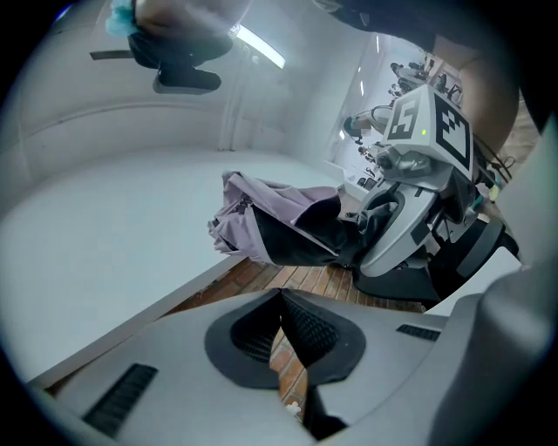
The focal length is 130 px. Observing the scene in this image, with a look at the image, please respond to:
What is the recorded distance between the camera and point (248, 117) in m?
1.71

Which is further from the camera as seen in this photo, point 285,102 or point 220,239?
point 285,102

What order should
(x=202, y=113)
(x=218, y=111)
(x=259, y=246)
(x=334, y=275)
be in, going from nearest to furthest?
(x=259, y=246)
(x=334, y=275)
(x=202, y=113)
(x=218, y=111)

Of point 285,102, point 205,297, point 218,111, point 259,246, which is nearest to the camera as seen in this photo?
point 259,246

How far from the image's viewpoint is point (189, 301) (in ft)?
1.16

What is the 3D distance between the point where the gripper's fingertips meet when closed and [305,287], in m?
0.52

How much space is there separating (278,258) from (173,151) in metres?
1.59

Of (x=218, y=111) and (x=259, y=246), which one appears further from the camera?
(x=218, y=111)

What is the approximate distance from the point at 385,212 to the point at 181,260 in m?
0.46

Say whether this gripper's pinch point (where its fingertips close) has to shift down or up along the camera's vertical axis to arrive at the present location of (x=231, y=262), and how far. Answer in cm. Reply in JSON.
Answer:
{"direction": "down", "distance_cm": 8.5}

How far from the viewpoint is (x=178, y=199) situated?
0.52 m

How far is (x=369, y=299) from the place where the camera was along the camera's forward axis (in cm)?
59.7

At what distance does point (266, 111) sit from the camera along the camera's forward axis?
189.2 centimetres

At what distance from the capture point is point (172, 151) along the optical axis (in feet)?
3.27

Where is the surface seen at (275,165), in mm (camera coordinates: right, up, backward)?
(-39, 764, -1606)

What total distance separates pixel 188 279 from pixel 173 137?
1.73 m

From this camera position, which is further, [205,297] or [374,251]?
[205,297]

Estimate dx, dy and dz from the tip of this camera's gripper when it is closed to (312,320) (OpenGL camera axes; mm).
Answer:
(11, 0, 47)

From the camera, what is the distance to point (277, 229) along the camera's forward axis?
98mm

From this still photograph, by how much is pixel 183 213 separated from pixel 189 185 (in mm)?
259

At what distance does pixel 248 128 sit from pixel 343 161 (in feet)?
11.49

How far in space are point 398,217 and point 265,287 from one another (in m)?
0.51

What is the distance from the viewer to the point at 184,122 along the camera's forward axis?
1106mm

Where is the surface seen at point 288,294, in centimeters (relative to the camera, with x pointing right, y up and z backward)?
(0.7, -5.7, -9.9)

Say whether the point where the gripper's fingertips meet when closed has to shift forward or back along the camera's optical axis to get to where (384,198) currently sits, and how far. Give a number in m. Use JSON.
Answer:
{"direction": "forward", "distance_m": 0.025}

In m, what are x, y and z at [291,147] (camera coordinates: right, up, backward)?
(0.284, 1.725, -2.700)

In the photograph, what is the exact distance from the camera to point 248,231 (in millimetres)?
101
